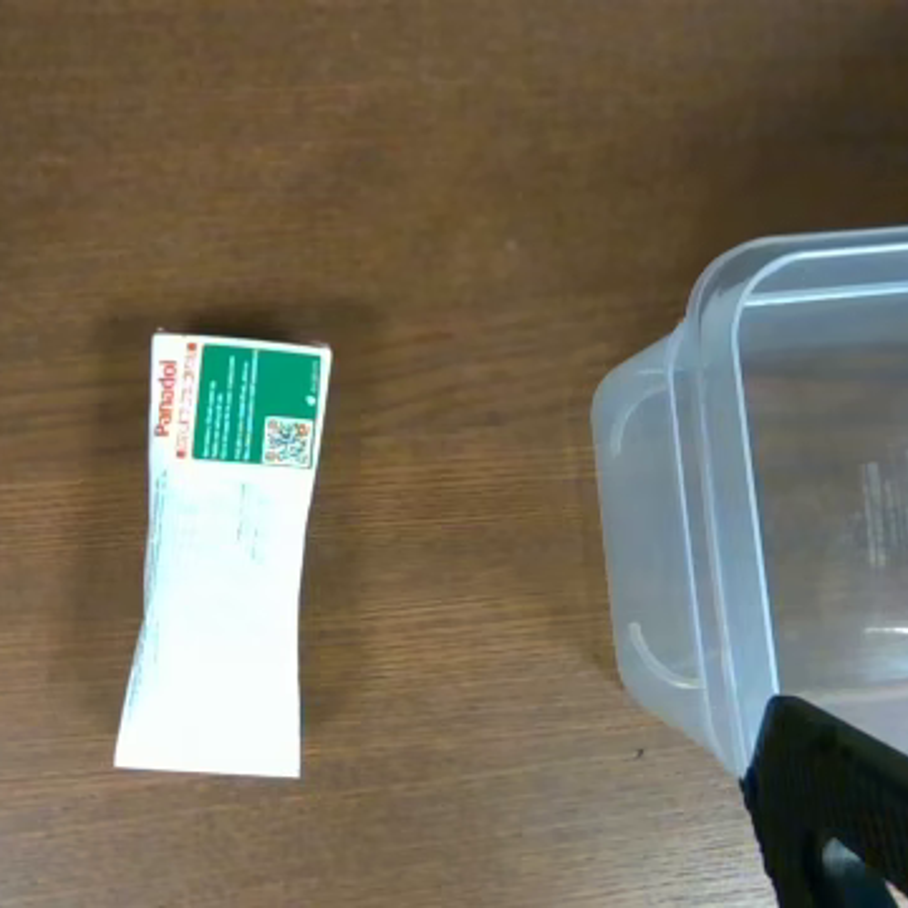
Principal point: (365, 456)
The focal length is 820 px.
What translation, in centimeters, carries the fingertip point onto the green label? Express it along the camera axes: x right, y up, z forward.
(-3.0, 5.5, 13.7)
